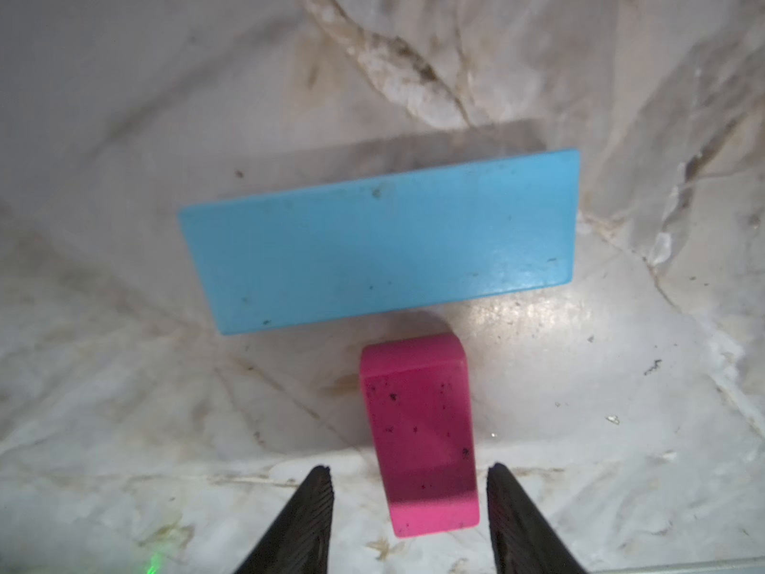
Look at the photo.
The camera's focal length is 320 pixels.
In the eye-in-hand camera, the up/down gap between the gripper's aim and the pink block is 2 centimeters up.
